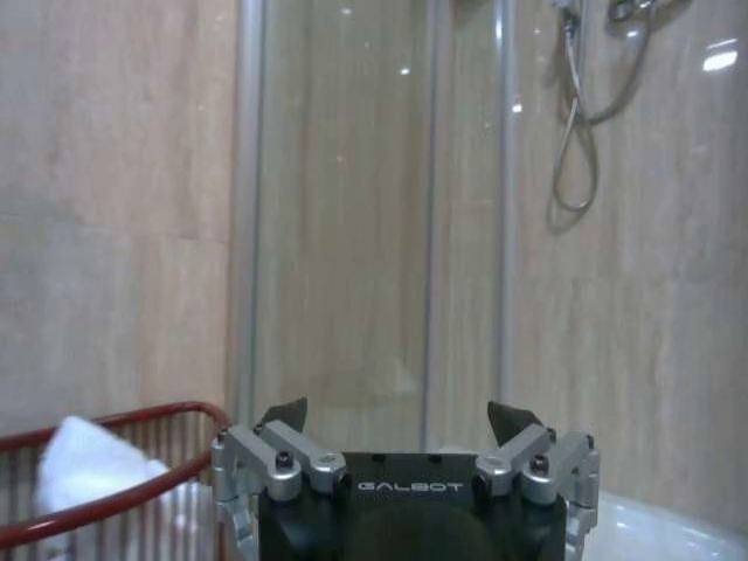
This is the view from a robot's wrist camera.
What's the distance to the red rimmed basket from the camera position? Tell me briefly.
Depth: 37.5cm.
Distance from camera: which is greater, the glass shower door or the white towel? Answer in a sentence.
That would be the glass shower door.
